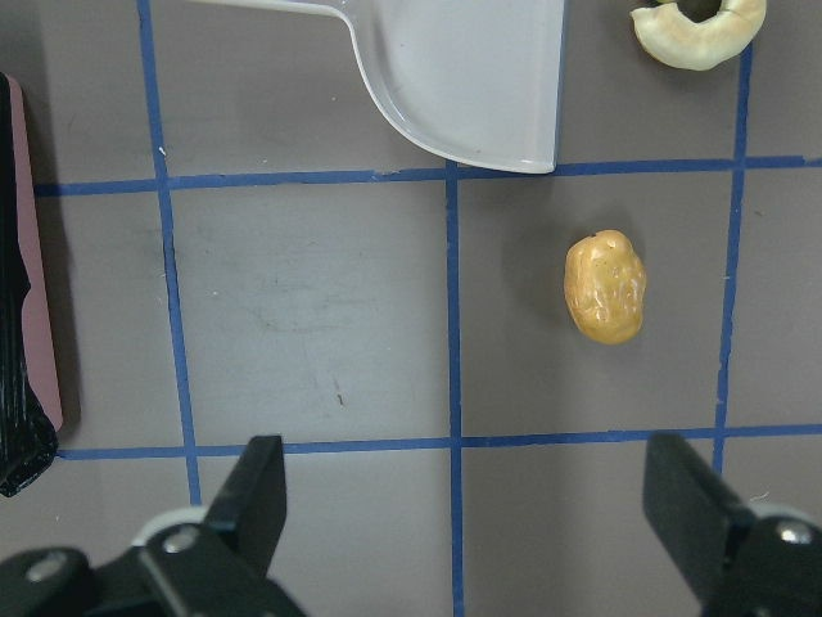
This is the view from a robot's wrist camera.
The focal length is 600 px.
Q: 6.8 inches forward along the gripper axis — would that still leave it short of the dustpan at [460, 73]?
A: Yes
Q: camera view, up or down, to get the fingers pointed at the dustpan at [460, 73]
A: Up
